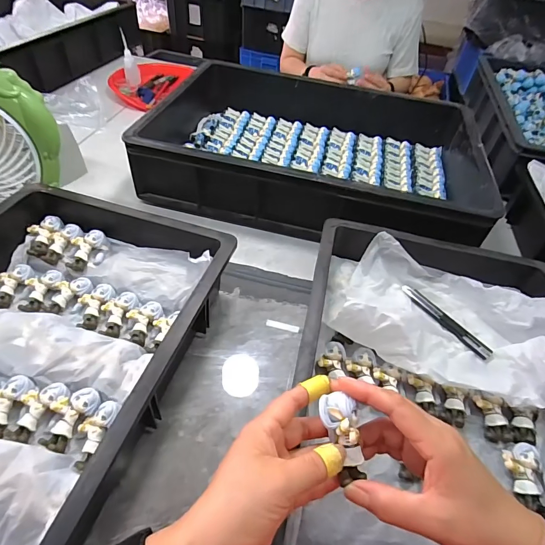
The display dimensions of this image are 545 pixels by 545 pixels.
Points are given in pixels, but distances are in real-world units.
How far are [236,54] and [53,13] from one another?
4.428ft

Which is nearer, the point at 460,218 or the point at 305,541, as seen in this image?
the point at 305,541

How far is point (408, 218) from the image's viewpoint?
22.18 inches

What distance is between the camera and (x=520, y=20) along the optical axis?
1561mm

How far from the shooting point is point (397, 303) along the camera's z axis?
0.50 metres

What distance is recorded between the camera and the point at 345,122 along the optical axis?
811 millimetres

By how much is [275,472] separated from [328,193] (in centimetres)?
41.4

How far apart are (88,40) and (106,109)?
27.8 cm

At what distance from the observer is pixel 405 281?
0.52 m

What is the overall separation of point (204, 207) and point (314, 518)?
1.556 feet

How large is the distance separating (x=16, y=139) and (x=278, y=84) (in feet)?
1.79

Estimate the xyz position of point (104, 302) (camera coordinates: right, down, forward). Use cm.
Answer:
(-21.2, 3.8, 45.8)

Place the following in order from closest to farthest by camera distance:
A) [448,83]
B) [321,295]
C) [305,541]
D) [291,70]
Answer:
1. [305,541]
2. [321,295]
3. [291,70]
4. [448,83]

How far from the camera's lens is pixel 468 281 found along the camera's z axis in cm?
49.4

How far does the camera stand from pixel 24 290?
477 mm

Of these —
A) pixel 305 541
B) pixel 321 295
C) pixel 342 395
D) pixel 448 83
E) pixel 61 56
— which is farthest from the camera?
pixel 448 83

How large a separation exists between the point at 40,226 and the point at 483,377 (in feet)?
1.96

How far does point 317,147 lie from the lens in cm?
77.7

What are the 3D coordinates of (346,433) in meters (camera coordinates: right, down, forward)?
(0.052, 0.113, 0.255)

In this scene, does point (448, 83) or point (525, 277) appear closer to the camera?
point (525, 277)

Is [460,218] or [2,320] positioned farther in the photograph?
[460,218]

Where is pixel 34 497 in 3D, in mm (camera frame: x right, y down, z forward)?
(-198, 188, 302)

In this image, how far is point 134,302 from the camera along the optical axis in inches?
18.01
